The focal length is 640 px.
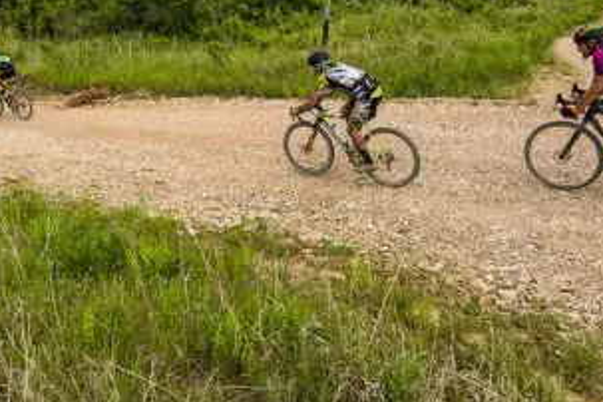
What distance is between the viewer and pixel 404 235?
785 centimetres

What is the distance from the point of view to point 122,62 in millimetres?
17120

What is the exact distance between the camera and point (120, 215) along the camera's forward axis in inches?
296

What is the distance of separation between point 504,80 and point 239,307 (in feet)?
41.3

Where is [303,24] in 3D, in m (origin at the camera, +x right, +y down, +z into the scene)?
(-0.07, -6.75, 24.44)

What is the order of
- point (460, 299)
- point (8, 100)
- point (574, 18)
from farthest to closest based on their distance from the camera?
point (574, 18) > point (8, 100) > point (460, 299)

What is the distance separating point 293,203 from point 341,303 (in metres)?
3.13

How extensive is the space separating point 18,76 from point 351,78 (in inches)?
403

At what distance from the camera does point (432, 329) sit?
5.73m

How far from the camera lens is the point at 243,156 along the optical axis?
10827 mm

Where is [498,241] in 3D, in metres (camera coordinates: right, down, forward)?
(2.12, 0.42, 7.80)

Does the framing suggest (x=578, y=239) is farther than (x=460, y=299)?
Yes

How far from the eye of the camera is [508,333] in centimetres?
585

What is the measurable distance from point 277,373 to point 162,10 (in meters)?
20.1

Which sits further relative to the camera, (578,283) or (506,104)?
(506,104)

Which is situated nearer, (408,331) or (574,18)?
(408,331)

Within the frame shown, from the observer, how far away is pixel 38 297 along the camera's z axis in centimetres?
505

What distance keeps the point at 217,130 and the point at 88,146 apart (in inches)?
98.6

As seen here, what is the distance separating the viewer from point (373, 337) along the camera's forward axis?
4.87 meters

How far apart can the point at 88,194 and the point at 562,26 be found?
24.3 metres

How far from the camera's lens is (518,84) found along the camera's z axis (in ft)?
52.7

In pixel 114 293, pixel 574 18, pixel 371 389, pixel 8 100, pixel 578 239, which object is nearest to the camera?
pixel 371 389

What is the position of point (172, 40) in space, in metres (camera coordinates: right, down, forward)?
(-4.36, -5.34, 20.59)
